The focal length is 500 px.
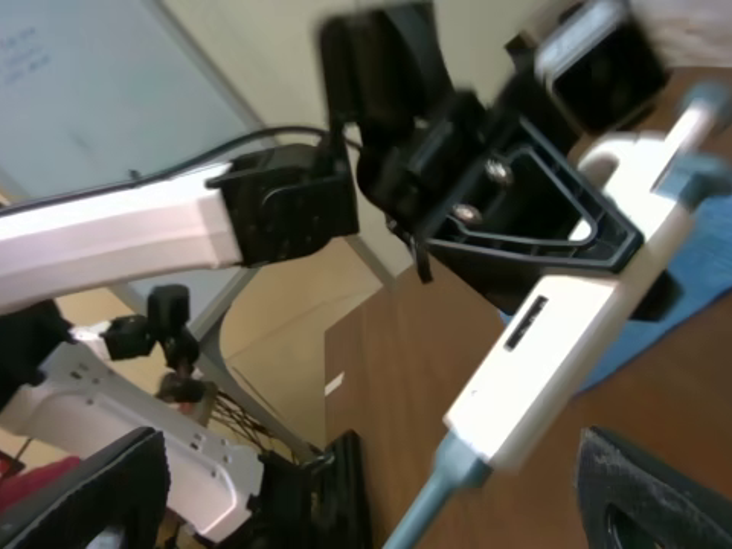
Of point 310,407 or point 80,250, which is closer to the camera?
point 80,250

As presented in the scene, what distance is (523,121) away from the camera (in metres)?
0.220

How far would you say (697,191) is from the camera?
17.6cm

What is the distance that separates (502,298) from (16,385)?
1.068ft

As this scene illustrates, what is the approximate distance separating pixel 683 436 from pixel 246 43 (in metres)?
1.516

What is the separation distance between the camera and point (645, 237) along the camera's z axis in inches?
6.74

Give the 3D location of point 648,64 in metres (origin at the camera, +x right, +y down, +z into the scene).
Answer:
(0.127, -0.094, 0.222)

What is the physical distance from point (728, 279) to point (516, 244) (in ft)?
1.318

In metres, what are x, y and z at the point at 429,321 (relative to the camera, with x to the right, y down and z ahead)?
(0.100, 0.073, 0.786)

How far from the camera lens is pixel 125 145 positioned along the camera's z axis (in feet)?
3.365

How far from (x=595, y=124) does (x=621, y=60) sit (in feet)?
0.097

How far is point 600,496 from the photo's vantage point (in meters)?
0.086

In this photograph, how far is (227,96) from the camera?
1.236 metres

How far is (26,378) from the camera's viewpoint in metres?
0.342

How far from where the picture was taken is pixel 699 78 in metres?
0.783

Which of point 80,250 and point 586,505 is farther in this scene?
point 80,250

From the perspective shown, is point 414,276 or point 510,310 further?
point 414,276

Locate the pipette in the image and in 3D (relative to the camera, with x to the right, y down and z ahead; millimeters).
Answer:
[554,359], at (67, 30, 175)
